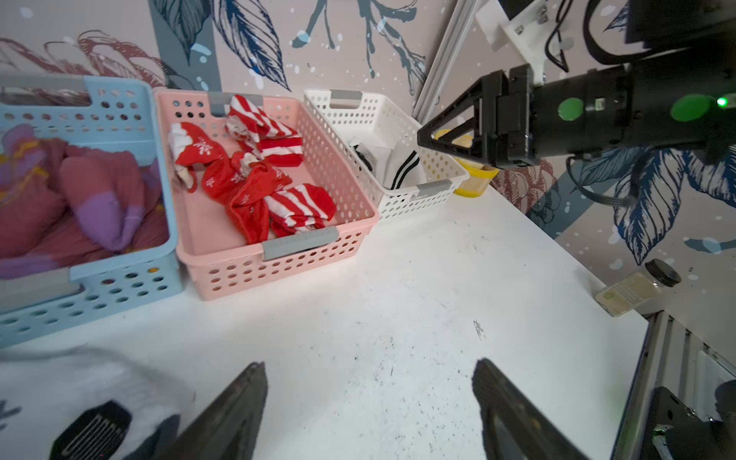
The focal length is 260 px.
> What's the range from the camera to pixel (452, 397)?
I'd say 28.8 centimeters.
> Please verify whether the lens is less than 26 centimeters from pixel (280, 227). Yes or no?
no
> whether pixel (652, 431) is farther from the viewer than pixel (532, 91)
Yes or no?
yes
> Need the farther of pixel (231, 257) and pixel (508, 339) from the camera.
Pixel (508, 339) is deeper.
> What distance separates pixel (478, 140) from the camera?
Close to 21.7 centimeters.
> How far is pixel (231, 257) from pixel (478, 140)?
That's roughly 23.1 centimeters.
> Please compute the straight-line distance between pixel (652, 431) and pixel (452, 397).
approx 27.3 centimeters
